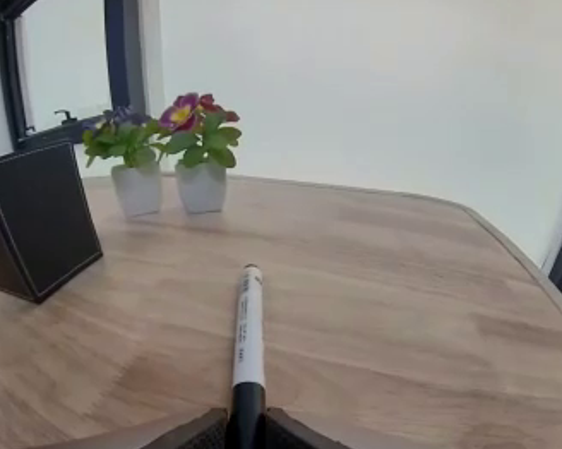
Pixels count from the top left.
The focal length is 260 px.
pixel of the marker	245,336
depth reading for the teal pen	no teal pen in this image
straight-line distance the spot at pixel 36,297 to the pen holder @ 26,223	6.0 cm
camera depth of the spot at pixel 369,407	10.4 cm
